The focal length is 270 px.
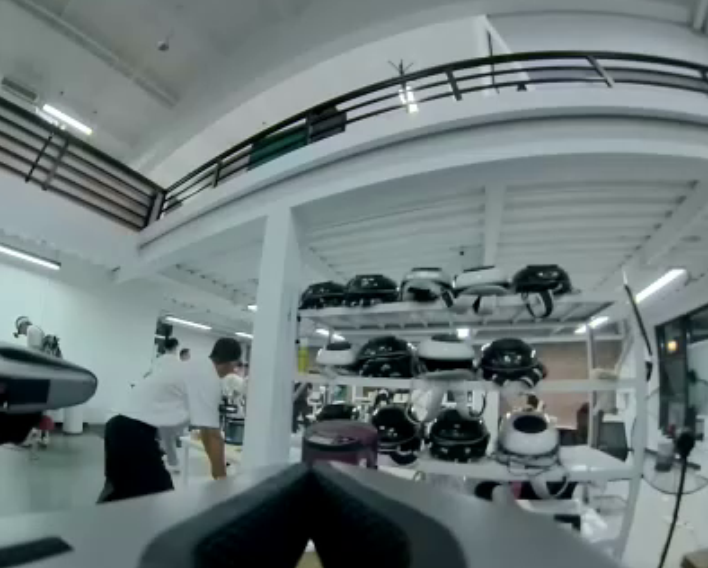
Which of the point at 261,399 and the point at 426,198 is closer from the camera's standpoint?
the point at 261,399

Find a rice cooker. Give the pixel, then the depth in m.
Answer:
[340, 443], 0.808 m

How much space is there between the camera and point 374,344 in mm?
1549

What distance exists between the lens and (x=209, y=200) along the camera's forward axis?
2.32m

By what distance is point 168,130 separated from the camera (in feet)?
13.28

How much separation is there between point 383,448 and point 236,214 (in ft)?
6.89

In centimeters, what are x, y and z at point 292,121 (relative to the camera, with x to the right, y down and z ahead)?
(-60.0, -172.4, 264.5)

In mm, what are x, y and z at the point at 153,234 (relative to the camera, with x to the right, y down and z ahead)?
(-2352, -664, 2735)

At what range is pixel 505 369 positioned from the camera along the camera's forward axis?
1184 millimetres

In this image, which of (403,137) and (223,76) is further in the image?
(223,76)

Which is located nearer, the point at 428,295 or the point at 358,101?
the point at 428,295

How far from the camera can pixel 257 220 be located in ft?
6.86

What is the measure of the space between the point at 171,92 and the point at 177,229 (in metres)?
3.27

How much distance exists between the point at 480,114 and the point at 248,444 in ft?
8.14

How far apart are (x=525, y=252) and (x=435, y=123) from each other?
195.9cm

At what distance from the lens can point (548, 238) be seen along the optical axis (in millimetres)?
2555

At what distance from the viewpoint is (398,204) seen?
7.674 feet

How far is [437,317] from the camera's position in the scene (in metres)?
1.76
